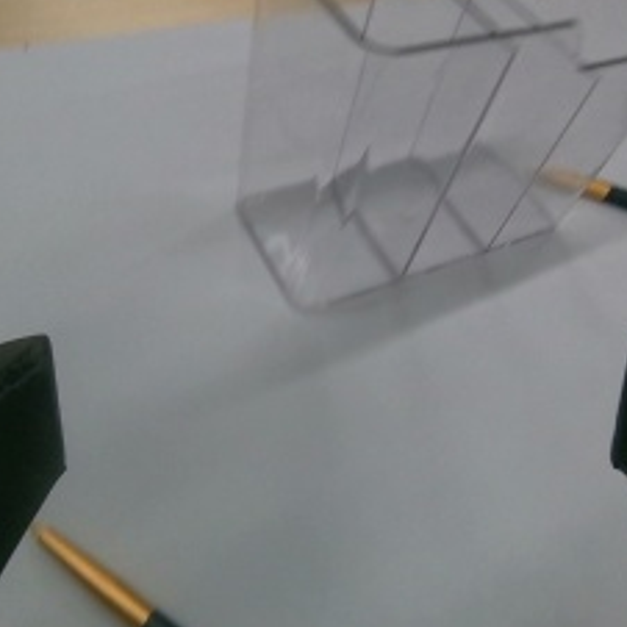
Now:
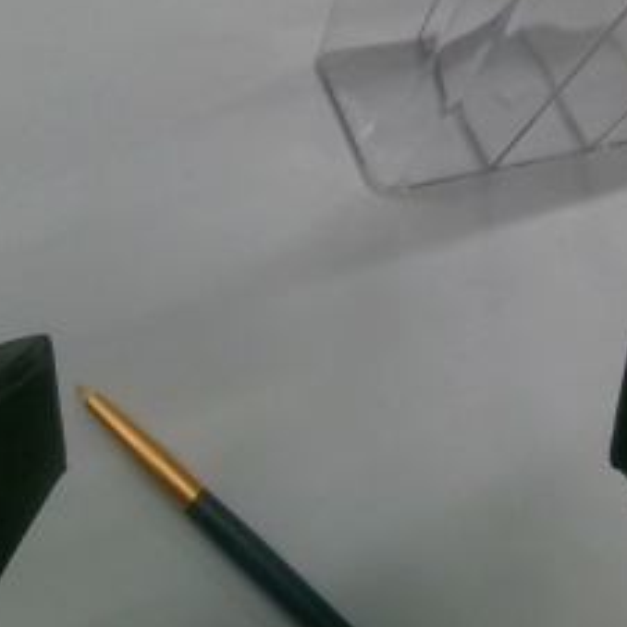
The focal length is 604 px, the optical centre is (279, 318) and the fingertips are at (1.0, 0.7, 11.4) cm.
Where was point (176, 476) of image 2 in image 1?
[128, 600]
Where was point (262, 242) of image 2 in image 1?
[199, 368]
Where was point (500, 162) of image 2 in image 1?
[408, 270]
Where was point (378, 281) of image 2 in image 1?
[311, 390]
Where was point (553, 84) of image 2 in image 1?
[435, 200]
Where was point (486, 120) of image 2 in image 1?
[384, 236]
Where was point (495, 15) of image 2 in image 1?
[367, 147]
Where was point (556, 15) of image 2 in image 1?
[416, 147]
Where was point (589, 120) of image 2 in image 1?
[483, 225]
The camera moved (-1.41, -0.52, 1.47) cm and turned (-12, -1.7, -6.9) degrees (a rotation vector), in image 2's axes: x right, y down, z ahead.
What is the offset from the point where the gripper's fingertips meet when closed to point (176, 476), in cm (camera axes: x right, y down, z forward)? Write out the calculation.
In image 1: (128, 600)
Lens distortion: small
Corrected for the turn = (128, 600) rotated by (12, 1.7, 6.9) degrees = (133, 439)
Parallax in x = 133 − 176 = -43 px
Pixels from centre = 133 − 279 = -146 px
Depth = (focal length × move right − pixels from centre × move ahead) / parallax = (604 × (-1.41) − (-146) × 1.47) / (-43) = (-851.64 − (-214.62)) / (-43) = -637.02 / (-43) = 14.8 cm
Right of the camera = (x − centre x) × depth / focal length = (176 − 279) × 14.8 / 604 = -2.5 cm
Down from the camera = (y − centre y) × depth / focal length = (476 − 318) × 14.8 / 604 = 3.9 cm
Offset = (right, down, depth) − fingertips = (-2.5, 3.9, 14.8) − (1.0, 0.7, 11.4) = (-3.5, 3.2, 3.4) cm
Between the fingers? no
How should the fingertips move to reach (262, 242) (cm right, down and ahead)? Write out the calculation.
In image 1: (199, 368)
Lens distortion: small
Corrected for the turn = (199, 368) rotated by (12, 1.7, 6.9) degrees = (219, 232)
Parallax in x = 219 − 262 = -43 px
Pixels from centre = 219 − 279 = -60 px
Depth = (focal length × move right − pixels from centre × move ahead) / parallax = (604 × (-1.41) − (-60) × 1.47) / (-43) = (-851.64 − (-88.2)) / (-43) = -763.44 / (-43) = 17.8 cm
Right of the camera = (x − centre x) × depth / focal length = (262 − 279) × 17.8 / 604 = -0.5 cm
Down from the camera = (y − centre y) × depth / focal length = (242 − 318) × 17.8 / 604 = -2.2 cm
Offset = (right, down, depth) − fingertips = (-0.5, -2.2, 17.8) − (1.0, 0.7, 11.4) = (-1.5, -2.9, 6.4) cm
Between the fingers? no
